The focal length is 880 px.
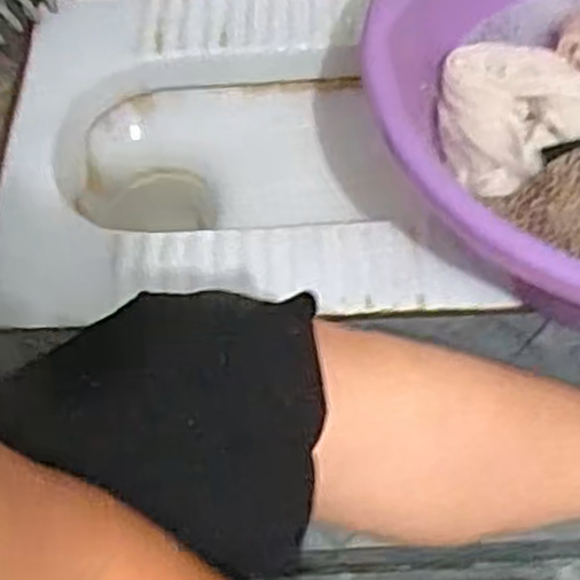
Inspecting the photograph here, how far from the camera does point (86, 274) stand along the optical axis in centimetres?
80.9

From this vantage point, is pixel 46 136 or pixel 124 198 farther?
pixel 124 198

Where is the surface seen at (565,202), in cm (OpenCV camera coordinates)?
(21.3, -6.8, 67.5)

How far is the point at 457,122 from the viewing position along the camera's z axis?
30.74 inches

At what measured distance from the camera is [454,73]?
797mm

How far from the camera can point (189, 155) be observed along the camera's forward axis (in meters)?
1.030

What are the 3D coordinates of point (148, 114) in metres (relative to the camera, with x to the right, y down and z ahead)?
(-0.161, -0.202, 1.011)

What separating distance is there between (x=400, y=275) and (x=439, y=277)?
0.035m

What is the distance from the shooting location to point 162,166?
1.036m

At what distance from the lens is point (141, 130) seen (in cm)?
101.8

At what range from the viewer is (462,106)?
0.782m

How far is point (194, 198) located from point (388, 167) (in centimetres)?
23.7

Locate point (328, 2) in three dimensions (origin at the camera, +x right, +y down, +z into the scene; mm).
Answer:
(44, -328, 1001)

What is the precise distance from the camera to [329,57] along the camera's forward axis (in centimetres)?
93.9

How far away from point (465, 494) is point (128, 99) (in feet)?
2.134

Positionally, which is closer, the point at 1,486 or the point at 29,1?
the point at 1,486

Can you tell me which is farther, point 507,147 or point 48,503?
point 507,147

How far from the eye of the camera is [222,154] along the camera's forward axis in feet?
3.359

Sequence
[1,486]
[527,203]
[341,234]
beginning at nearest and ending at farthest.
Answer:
[1,486] < [527,203] < [341,234]

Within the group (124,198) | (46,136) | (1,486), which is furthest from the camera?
(124,198)

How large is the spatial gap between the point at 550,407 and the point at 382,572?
252 millimetres

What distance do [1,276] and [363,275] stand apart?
1.101 feet

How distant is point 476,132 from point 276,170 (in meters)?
0.301
